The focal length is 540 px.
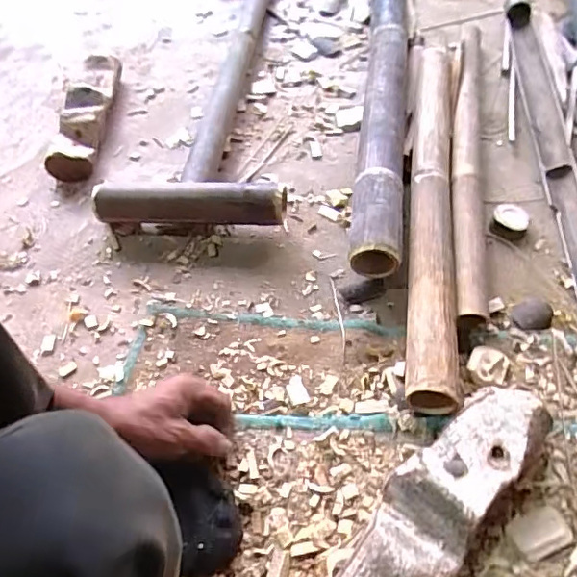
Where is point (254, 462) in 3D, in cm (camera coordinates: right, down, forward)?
(-3.5, 17.7, 54.6)

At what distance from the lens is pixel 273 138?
86.8cm

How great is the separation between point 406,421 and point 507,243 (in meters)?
0.292

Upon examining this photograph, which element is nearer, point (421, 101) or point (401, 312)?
point (401, 312)

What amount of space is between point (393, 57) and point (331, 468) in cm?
63.9

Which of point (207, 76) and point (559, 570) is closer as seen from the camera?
point (559, 570)

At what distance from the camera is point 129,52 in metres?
1.041

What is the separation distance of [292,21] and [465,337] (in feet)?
2.560

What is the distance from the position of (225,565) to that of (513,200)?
59.0 cm

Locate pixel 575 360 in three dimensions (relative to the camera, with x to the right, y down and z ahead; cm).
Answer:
(31.5, 7.9, 58.8)

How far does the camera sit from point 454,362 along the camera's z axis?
564 millimetres

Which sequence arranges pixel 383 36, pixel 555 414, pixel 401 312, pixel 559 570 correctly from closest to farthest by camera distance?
1. pixel 559 570
2. pixel 555 414
3. pixel 401 312
4. pixel 383 36

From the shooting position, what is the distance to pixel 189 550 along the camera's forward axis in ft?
1.557

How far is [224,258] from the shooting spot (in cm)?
72.2

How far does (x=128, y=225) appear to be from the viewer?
2.453ft

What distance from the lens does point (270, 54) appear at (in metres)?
1.006

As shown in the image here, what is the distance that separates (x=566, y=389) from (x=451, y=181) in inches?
12.05

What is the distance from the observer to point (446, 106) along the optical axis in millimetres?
825

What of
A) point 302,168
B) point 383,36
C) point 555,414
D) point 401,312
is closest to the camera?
point 555,414

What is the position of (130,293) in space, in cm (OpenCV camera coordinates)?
(-20.5, 0.7, 69.3)

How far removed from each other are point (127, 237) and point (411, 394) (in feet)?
1.459

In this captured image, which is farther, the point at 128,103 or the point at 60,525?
the point at 128,103

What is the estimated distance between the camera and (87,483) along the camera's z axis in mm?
221
